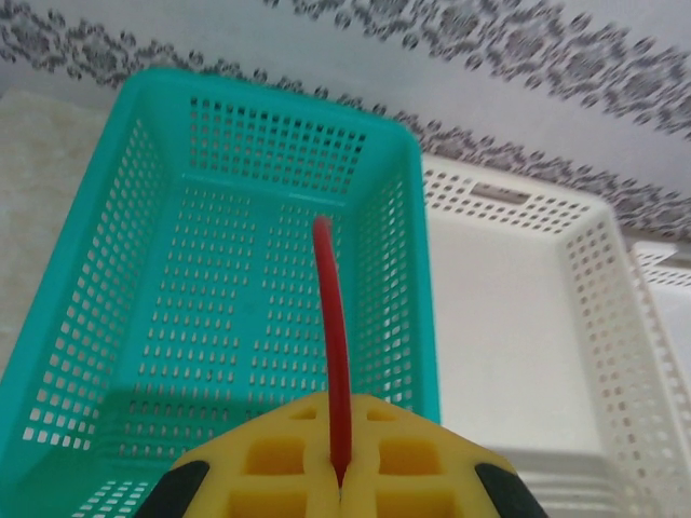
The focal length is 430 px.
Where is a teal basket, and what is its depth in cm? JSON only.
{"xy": [174, 324], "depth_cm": 36.9}
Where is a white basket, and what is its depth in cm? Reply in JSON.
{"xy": [551, 375], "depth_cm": 44.3}
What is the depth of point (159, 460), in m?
0.32
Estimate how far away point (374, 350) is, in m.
0.36
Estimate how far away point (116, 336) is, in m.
0.33
